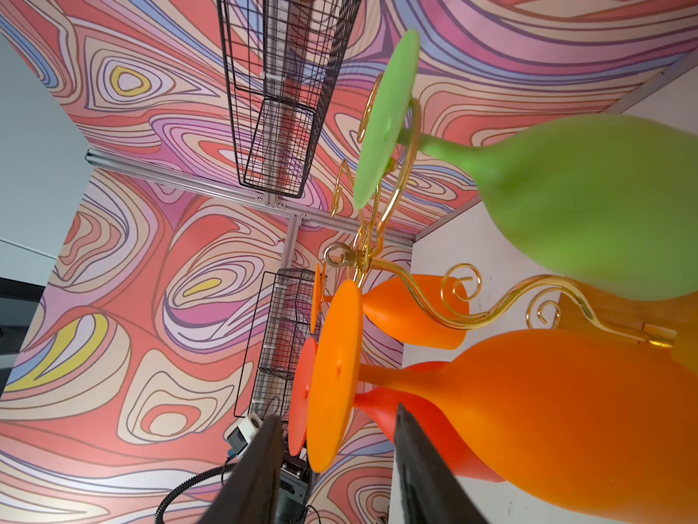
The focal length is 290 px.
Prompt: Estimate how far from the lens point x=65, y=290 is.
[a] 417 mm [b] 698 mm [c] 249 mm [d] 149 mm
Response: b

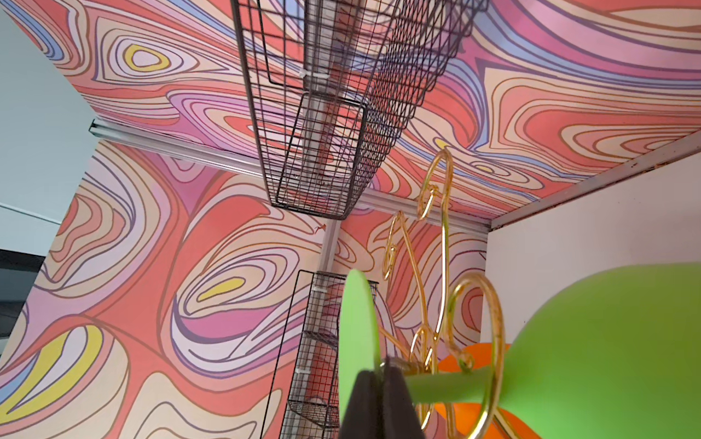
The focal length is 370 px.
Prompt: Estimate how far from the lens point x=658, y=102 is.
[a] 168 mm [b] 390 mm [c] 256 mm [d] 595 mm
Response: b

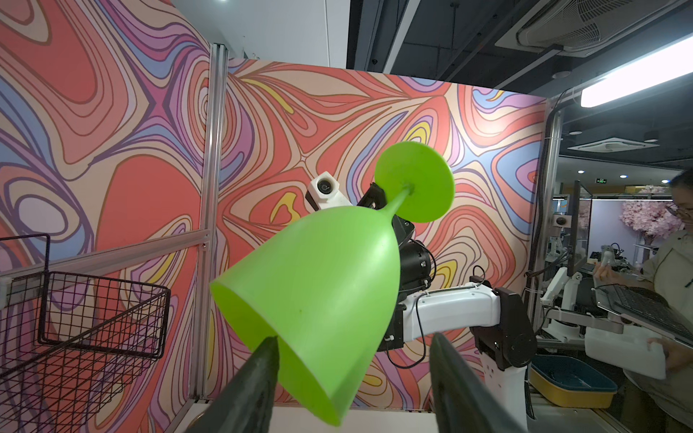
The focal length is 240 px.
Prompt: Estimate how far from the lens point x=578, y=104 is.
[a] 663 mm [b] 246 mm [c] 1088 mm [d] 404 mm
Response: a

